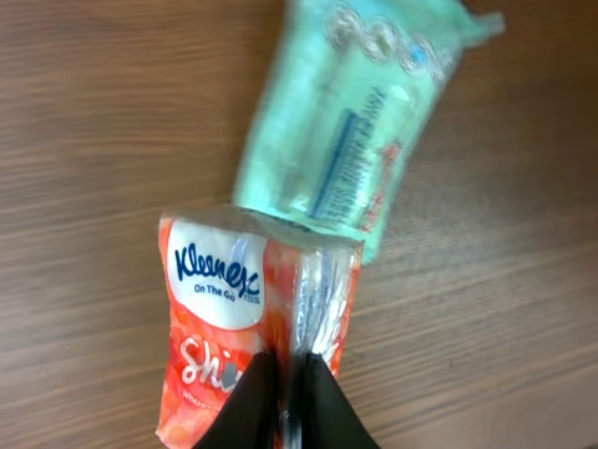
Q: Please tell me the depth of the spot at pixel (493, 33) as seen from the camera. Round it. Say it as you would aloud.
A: Nineteen centimetres.
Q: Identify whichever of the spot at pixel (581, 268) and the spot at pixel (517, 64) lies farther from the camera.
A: The spot at pixel (581, 268).
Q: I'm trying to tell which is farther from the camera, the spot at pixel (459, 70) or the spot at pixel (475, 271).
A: The spot at pixel (475, 271).
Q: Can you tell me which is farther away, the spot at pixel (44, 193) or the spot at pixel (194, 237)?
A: The spot at pixel (44, 193).
